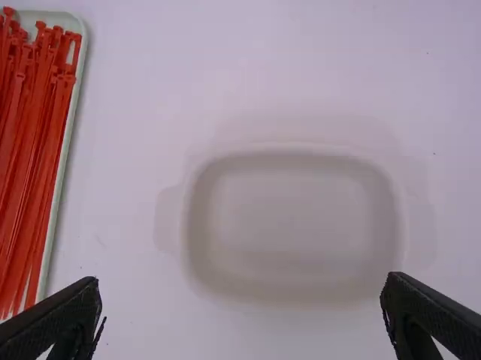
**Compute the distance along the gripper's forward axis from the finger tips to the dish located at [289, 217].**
about 17.8 centimeters

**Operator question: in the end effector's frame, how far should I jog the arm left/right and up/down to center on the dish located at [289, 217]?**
4.6 centimeters right, then 8.6 centimeters down

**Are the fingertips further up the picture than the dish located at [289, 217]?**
no

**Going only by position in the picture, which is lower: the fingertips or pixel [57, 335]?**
pixel [57, 335]

